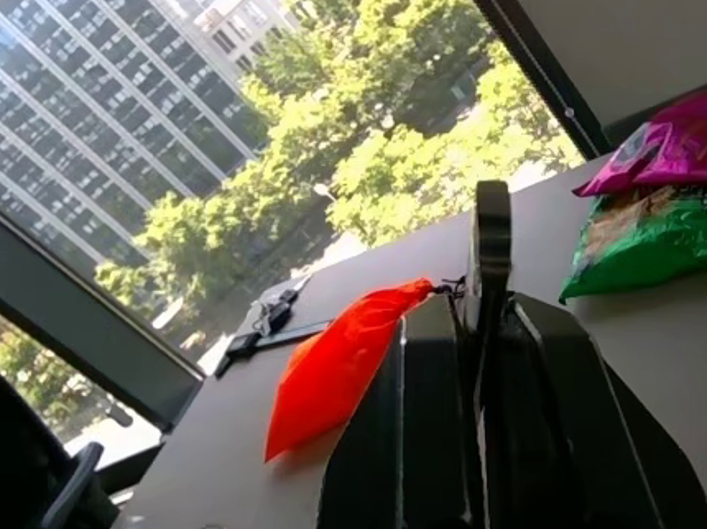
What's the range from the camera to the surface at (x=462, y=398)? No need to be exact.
3 in
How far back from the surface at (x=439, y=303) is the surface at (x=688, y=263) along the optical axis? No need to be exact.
12 in
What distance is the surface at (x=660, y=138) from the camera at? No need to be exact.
18 in
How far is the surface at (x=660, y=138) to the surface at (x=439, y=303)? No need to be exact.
17 in
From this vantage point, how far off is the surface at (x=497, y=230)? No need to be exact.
3 in
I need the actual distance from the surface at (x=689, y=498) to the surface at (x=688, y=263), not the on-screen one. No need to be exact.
15 in
